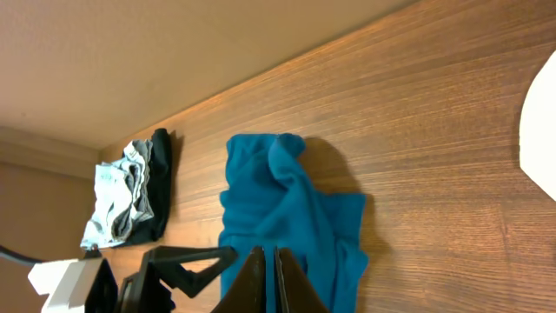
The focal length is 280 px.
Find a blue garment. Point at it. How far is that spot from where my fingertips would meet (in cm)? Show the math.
Where the fingertips would meet: pixel (274, 259), depth: about 9.5 cm
Blue garment: pixel (281, 216), depth: about 36.0 cm
Ahead = object depth - fingertip depth = 36.0 - 9.5 = 26.5 cm
Right of the fingertips: about 0.7 cm
Down from the fingertips: about 4.2 cm
Straight-line distance = sqrt(ahead^2 + right^2 + down^2) = sqrt(26.5^2 + 0.7^2 + 4.2^2) = 26.8 cm
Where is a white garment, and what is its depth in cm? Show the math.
Pixel: (122, 207)
Opposite edges: (114, 245), (134, 140)
Apparent size = sqrt((134 - 114)^2 + (245 - 140)^2) = 107 px
True size: about 24.0 cm
Distance from the camera = focal length * true size / apparent size = 280 * 24.0 / 107 = 62.8 cm
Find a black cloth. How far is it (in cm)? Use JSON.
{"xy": [148, 231], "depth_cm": 61.6}
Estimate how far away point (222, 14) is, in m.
0.418
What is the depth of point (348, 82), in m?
0.430
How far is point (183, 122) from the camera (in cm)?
69.6
